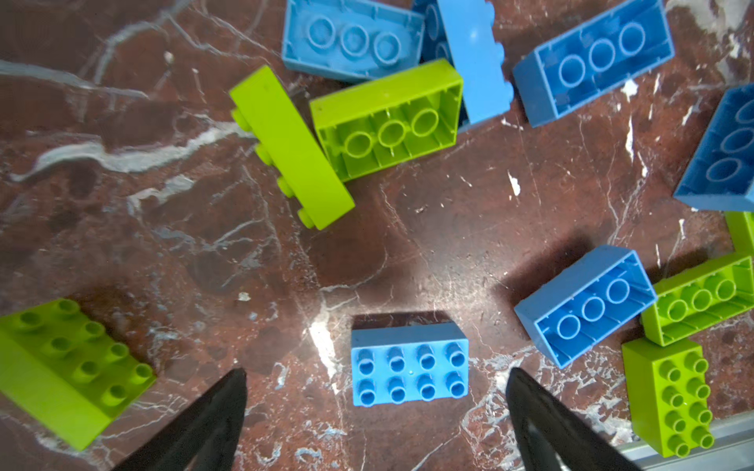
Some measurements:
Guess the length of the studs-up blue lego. Looks like 6.2 cm.
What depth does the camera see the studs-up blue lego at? About 14.2 cm from the camera.
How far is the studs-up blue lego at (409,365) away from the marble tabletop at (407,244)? Approximately 6.1 cm.
